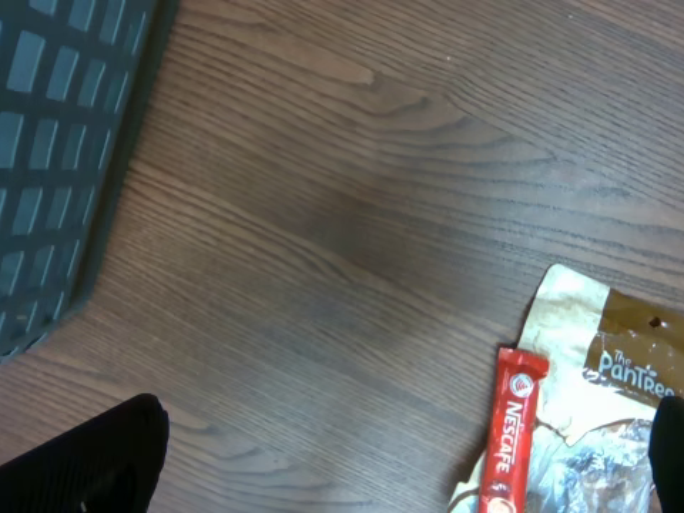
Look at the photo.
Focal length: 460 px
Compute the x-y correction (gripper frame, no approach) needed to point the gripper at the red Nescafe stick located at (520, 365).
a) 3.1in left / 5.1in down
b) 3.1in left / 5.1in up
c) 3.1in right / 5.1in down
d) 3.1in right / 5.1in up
c)

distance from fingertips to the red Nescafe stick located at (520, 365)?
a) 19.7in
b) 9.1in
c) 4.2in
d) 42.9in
b)

